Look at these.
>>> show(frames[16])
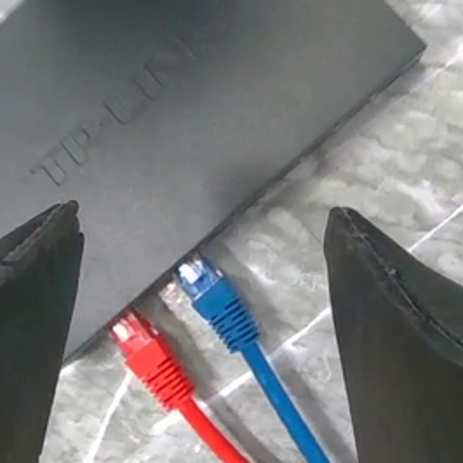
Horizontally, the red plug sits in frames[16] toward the left.
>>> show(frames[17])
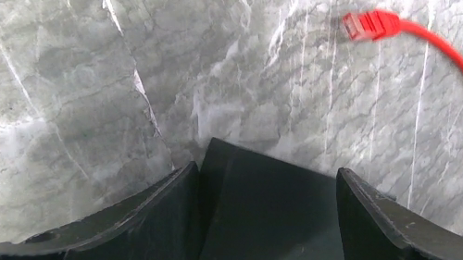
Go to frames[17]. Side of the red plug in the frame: right.
